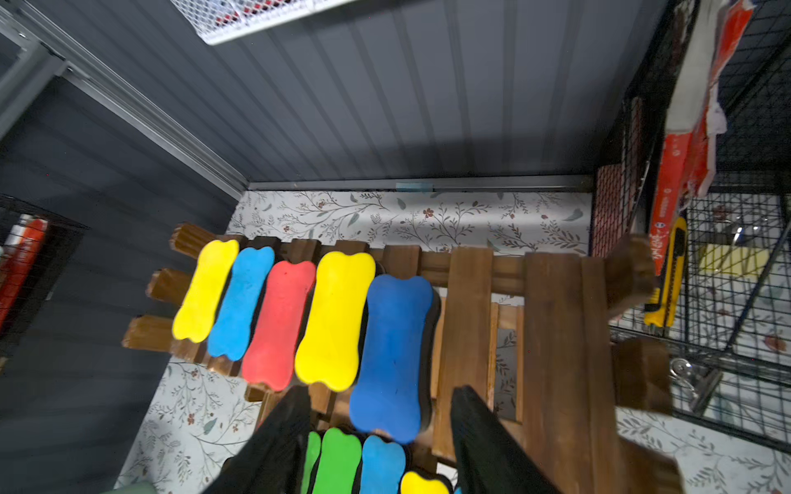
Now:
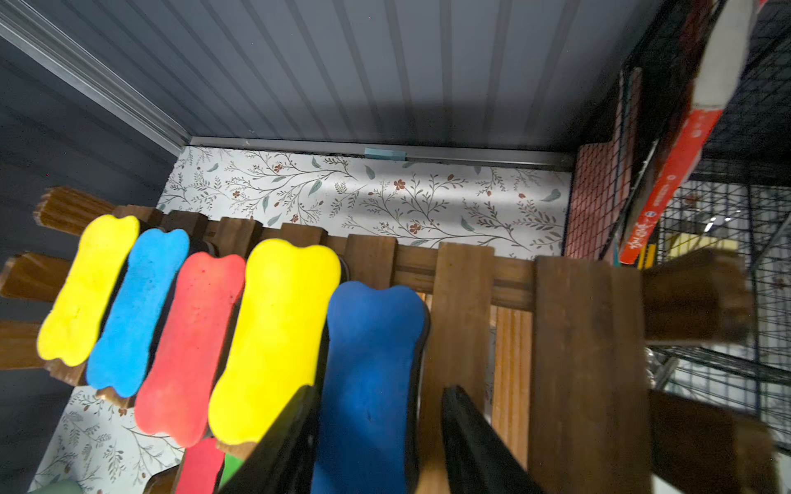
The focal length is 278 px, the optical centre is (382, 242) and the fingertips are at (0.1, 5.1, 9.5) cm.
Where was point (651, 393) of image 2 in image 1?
[613, 348]
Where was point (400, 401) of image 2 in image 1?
[416, 352]
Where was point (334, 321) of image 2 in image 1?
[371, 301]
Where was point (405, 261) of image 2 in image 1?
[427, 263]
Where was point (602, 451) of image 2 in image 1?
[576, 390]
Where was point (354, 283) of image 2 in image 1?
[385, 275]
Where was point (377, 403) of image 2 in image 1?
[400, 354]
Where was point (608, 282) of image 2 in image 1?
[579, 268]
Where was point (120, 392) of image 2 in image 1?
[231, 357]
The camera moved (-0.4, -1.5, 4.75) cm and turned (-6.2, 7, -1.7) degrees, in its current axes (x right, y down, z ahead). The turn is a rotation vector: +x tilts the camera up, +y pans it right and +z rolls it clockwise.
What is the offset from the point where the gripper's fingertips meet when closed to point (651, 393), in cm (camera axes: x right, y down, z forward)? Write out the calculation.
Match in image 1: (613, 348)
Lens distortion: small
Corrected for the turn = (613, 348) rotated by (6.2, -7, 1.7) degrees = (552, 313)
Parallax in x = 552 − 651 = -99 px
Pixels from centre = 552 − 382 = 170 px
Depth = (focal length × move right − pixels from centre × move ahead) / parallax = (278 × (-0.4) − 170 × 4.75) / (-99) = (-111.2 − 807.5) / (-99) = -918.7 / (-99) = 9.3 cm
Right of the camera ≈ 9.0 cm
Down from the camera ≈ 4.7 cm
Offset = (right, down, depth) − fingertips = (9.0, 4.7, 9.3) − (0.1, 5.1, 9.5) = (8.9, -0.4, -0.2) cm
Is that point where the fingertips would close? no
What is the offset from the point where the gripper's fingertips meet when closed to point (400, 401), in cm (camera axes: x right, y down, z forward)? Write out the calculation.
Match in image 1: (416, 352)
Lens distortion: small
Corrected for the turn = (416, 352) rotated by (6.2, -7, 1.7) degrees = (379, 318)
Parallax in y = 318 − 401 = -83 px
Pixels from centre = 318 − 242 = 76 px
Depth = (focal length × move down − pixels from centre × move ahead) / parallax = (278 × (-1.5) − 76 × 4.75) / (-83) = (-417 − 361) / (-83) = -778 / (-83) = 9.4 cm
Right of the camera ≈ 0.6 cm
Down from the camera ≈ 5.0 cm
Offset = (right, down, depth) − fingertips = (0.6, 5.0, 9.4) − (0.1, 5.1, 9.5) = (0.5, -0.1, -0.1) cm
Is that point where the fingertips would close? yes
